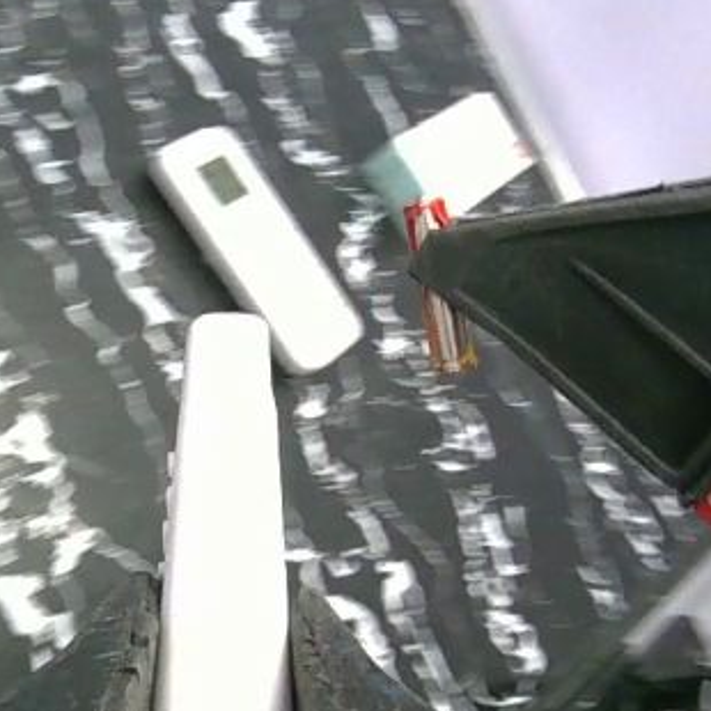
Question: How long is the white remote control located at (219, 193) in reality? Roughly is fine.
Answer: It's 5 inches long.

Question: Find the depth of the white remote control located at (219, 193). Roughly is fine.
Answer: It's roughly 19 inches from the lens.

